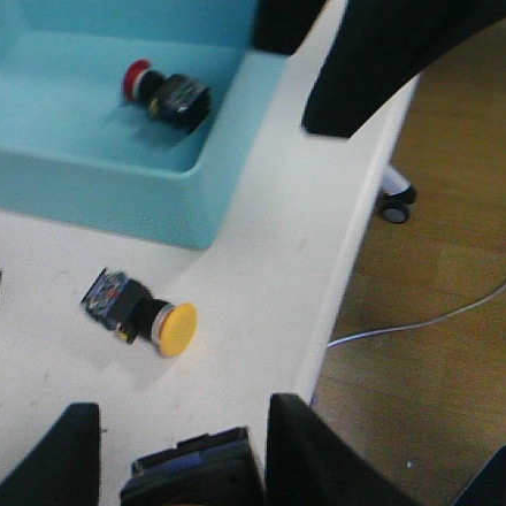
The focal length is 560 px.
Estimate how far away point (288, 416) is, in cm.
9.3
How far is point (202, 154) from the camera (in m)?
0.339
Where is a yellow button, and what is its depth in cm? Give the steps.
Pixel: (179, 324)
Edge pixels: (165, 354), (190, 303)
Size in the image = √((190 − 165)² + (354 − 303)²) = 57 px
Physical size ≈ 3.6 cm
Distance from the camera = focal length × physical size ÷ size in the image = 560 × 3.6 ÷ 57 = 35.4 cm
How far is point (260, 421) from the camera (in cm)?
35.3
